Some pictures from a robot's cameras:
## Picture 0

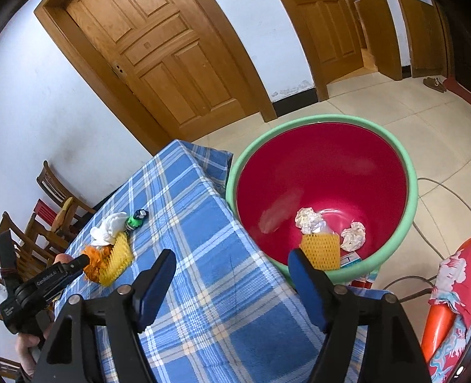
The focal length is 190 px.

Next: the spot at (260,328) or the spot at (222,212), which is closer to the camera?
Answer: the spot at (260,328)
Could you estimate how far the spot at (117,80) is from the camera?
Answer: about 105.5 cm
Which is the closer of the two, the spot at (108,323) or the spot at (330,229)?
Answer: the spot at (108,323)
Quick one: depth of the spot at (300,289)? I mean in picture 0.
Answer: about 8.5 cm
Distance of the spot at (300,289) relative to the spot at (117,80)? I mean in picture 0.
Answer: about 160.7 cm
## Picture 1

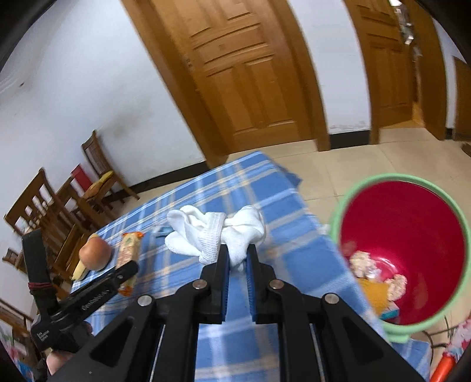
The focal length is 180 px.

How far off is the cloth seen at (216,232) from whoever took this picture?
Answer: about 12.5 cm
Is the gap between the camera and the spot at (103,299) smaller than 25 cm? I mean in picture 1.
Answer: yes
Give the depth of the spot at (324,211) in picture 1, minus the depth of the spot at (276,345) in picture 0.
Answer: 75.7 cm
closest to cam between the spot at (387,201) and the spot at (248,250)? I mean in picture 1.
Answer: the spot at (248,250)
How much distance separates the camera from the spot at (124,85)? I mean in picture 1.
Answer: about 98.9 cm
